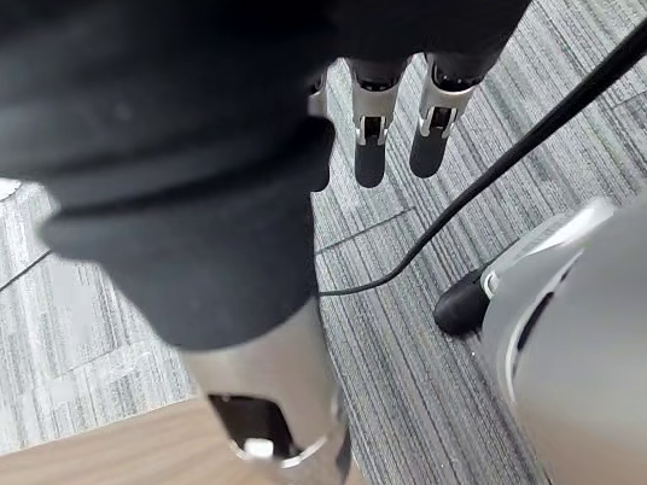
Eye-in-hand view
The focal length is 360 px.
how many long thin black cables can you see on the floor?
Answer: just one
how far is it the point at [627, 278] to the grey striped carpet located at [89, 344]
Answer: ~35.1 inches
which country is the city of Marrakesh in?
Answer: Morocco
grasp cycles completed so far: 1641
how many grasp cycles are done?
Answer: 1641 cycles
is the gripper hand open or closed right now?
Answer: open
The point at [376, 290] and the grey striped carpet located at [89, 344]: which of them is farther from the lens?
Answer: the grey striped carpet located at [89, 344]
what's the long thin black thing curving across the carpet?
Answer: It looks like a black cable.
